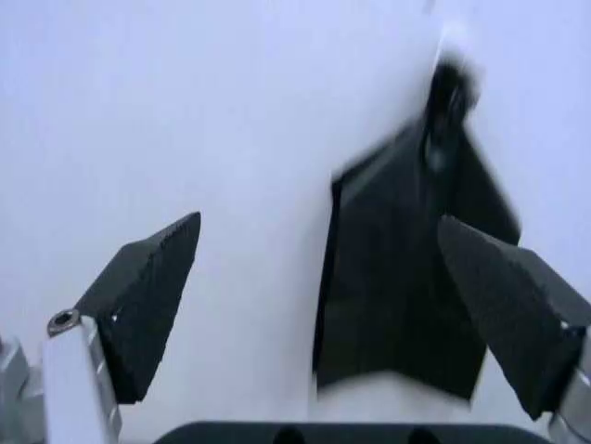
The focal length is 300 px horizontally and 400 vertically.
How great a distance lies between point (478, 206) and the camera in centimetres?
47.4

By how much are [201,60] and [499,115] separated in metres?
0.47

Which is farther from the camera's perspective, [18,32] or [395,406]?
[395,406]

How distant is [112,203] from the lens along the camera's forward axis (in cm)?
44.4

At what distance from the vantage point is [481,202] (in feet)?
1.55

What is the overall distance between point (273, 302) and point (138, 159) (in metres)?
0.27

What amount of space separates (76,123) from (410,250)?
1.680 feet

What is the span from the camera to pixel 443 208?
0.47 m

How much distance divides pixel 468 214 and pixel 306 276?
0.27 m

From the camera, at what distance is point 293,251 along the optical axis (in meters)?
0.49

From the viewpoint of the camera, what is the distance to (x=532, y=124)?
0.50 metres

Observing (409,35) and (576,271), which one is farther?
(576,271)

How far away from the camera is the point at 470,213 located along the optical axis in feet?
1.56

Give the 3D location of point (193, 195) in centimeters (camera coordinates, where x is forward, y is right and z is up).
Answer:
(45.6, -15.5, 3.0)

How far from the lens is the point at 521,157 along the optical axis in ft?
1.67

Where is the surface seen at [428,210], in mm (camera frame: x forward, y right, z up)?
(469, 207, 13)

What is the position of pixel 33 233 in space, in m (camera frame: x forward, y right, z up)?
(0.439, -0.387, -0.013)

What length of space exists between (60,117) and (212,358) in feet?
1.16

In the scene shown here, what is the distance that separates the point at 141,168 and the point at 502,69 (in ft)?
1.86

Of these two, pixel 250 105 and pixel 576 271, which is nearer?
pixel 250 105

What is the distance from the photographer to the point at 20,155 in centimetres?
41.6
